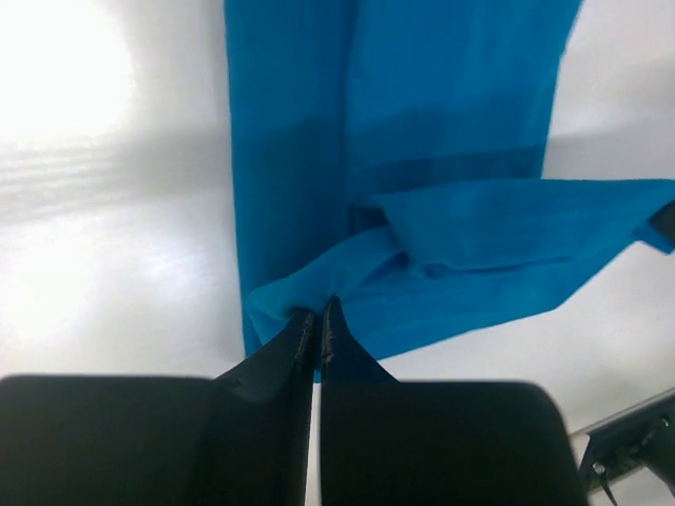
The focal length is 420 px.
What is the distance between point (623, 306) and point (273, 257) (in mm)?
312

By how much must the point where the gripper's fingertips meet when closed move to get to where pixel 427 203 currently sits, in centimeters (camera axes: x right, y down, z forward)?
(4.2, -3.8, 1.7)

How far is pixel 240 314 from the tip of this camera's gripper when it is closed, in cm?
8.1

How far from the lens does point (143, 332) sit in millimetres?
200

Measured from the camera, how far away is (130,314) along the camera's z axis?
0.636ft

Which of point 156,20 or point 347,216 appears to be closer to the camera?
point 156,20

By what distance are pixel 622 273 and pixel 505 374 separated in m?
0.123

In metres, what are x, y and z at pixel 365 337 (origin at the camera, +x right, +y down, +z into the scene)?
(0.012, 0.036, 0.184)

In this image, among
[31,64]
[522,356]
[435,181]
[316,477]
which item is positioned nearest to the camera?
[316,477]

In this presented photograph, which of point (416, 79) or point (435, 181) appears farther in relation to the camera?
point (435, 181)

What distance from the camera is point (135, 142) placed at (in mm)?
165

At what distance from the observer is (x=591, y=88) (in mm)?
235

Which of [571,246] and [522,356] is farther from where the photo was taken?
[522,356]

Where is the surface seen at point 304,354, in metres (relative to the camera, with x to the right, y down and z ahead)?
(-0.008, 0.022, 0.095)

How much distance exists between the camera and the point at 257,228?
19.3cm

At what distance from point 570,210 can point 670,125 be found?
16.7 cm

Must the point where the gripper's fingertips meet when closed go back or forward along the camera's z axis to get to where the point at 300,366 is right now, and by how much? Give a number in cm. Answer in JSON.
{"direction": "back", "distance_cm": 6.1}

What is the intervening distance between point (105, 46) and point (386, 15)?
0.359ft

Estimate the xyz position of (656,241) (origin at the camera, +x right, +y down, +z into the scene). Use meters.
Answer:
(0.139, -0.007, 0.179)

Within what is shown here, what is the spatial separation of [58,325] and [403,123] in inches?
7.21

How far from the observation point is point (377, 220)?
20.3 cm

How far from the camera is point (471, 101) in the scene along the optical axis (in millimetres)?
206

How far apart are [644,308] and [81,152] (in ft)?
1.410

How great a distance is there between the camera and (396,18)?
6.82 inches

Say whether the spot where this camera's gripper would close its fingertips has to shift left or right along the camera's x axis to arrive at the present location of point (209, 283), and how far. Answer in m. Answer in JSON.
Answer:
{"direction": "left", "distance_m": 0.056}

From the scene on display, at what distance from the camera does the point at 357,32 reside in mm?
171

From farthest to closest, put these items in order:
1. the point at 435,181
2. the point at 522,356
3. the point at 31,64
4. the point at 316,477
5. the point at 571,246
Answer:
the point at 522,356
the point at 435,181
the point at 571,246
the point at 31,64
the point at 316,477
